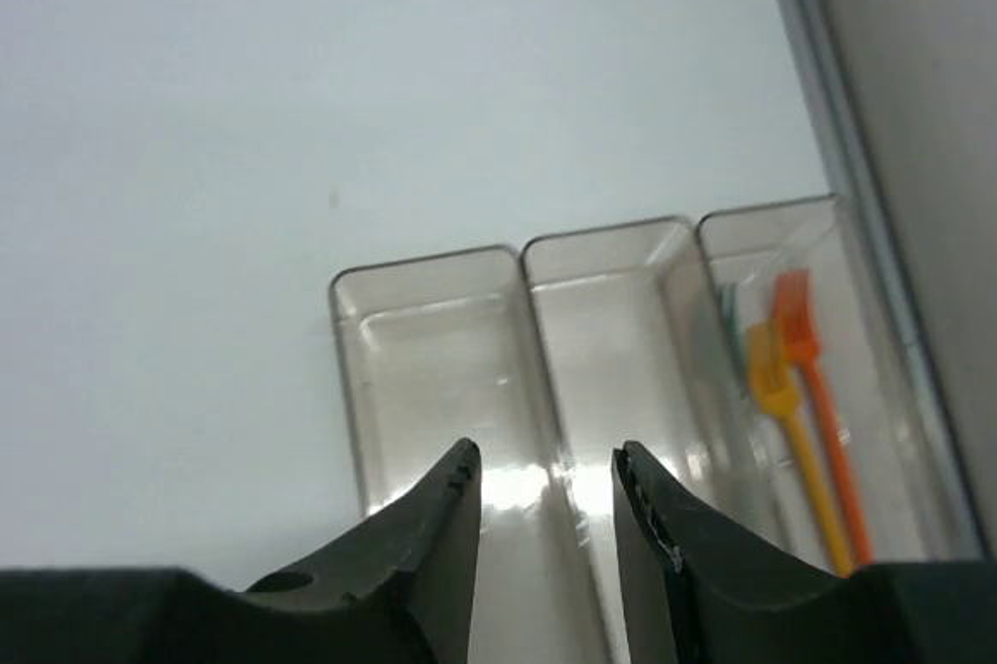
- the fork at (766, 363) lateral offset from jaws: right 109 mm
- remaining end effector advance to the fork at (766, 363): 138 mm
